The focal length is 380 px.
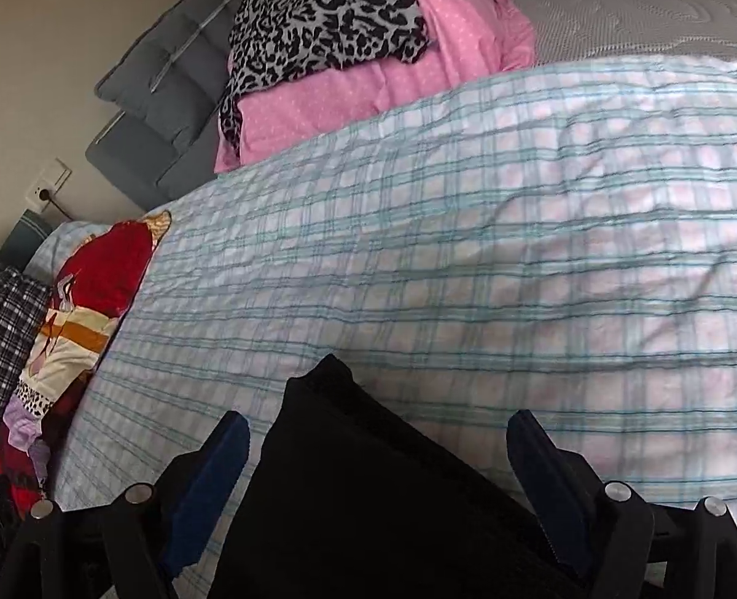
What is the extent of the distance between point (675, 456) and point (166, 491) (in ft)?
0.661

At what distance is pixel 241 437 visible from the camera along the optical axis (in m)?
0.105

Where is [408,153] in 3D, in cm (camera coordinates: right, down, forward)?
(3.8, -14.0, 34.4)

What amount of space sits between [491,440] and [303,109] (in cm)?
80.6

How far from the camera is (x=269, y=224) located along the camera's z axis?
0.422 metres

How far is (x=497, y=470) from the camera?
17.3 centimetres

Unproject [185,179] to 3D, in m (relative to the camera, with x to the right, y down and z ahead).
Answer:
(-0.567, -0.376, 1.037)

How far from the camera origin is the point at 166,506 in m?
0.066

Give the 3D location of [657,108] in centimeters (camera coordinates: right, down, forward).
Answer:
(23.5, -16.1, 21.2)

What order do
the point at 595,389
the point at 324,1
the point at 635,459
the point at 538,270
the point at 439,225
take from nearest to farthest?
the point at 635,459 → the point at 595,389 → the point at 538,270 → the point at 439,225 → the point at 324,1

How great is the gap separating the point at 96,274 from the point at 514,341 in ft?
2.226

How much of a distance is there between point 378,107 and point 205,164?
24.47 inches

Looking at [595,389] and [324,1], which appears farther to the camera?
[324,1]

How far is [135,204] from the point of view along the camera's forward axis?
3.691 ft

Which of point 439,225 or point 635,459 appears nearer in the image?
point 635,459

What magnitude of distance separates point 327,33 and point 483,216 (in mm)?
617

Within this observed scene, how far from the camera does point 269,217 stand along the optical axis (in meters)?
0.427

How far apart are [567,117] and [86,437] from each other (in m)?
0.686

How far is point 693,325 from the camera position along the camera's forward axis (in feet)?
0.490

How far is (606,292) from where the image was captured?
0.636 feet

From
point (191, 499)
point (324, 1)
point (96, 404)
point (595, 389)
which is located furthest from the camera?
point (324, 1)

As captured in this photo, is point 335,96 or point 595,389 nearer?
point 595,389

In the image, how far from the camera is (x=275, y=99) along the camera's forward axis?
768mm
